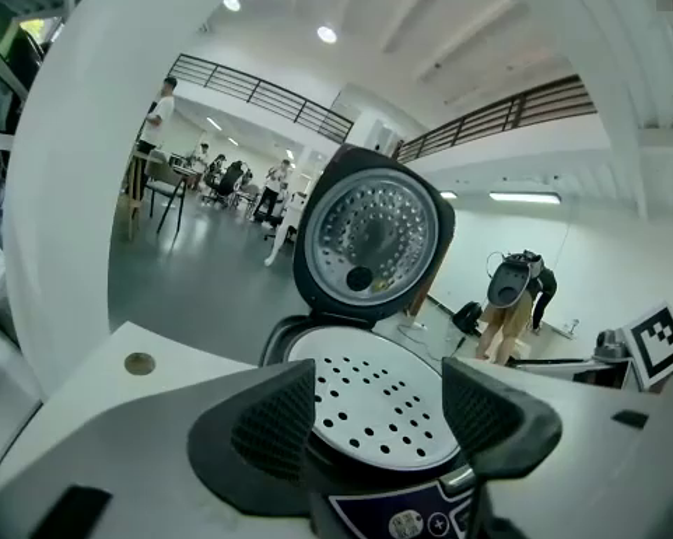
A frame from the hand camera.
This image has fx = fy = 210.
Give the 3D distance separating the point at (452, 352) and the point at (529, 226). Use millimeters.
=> 2307 millimeters.
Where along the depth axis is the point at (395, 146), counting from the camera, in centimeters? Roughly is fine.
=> 552 centimeters.
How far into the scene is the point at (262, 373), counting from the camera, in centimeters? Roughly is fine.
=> 7 centimeters.
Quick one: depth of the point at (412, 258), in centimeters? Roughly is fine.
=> 36 centimeters.
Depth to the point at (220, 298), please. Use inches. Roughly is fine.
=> 63 inches.
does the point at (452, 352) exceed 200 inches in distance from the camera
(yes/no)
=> No.
